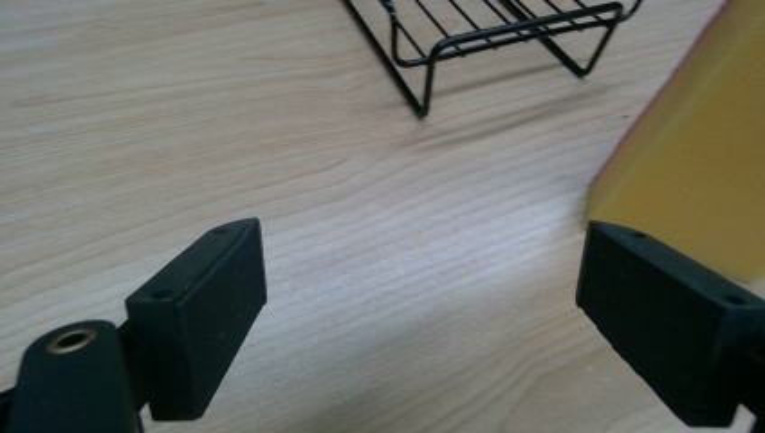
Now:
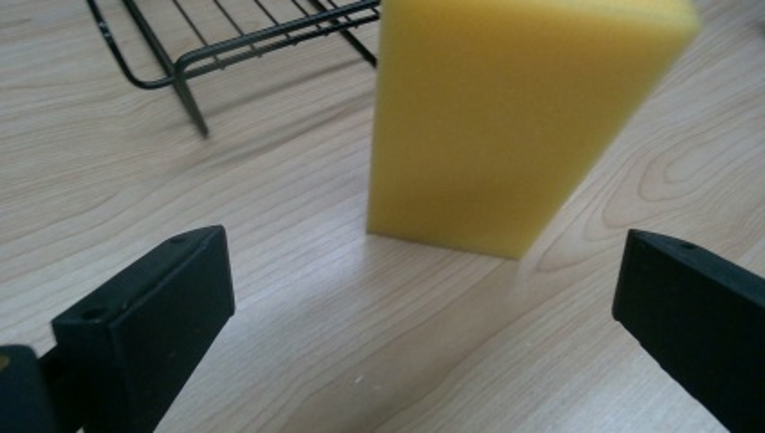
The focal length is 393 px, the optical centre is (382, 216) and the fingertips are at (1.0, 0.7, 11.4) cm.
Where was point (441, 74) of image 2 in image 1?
out of view
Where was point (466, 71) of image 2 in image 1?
out of view
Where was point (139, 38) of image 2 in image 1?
[353, 25]
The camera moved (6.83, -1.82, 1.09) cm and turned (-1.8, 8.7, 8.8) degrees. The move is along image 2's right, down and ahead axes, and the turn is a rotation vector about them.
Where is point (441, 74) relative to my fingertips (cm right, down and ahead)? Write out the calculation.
Same point in image 1: out of view, so can't triangulate
Estimated depth ~ 10.0 cm
Right of the camera = (x - centre x) * depth / focal length = (441 - 382) * 10.0 / 393 = 1.5 cm
Down from the camera = (y - centre y) * depth / focal length = (74 - 216) * 10.0 / 393 = -3.6 cm
From the fingertips = (right, down, depth) - fingertips = (1.5, -3.6, 10.0) - (1.0, 0.7, 11.4) = (0.5, -4.3, -1.4) cm
Would the fingertips close on that exact spot? no
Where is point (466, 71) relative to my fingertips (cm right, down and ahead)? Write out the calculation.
Same point in image 1: out of view, so can't triangulate
Estimated depth ~ 9.8 cm
Right of the camera = (x - centre x) * depth / focal length = (466 - 382) * 9.8 / 393 = 2.1 cm
Down from the camera = (y - centre y) * depth / focal length = (71 - 216) * 9.8 / 393 = -3.6 cm
From the fingertips = (right, down, depth) - fingertips = (2.1, -3.6, 9.8) - (1.0, 0.7, 11.4) = (1.1, -4.3, -1.6) cm
Would the fingertips close on that exact spot? no
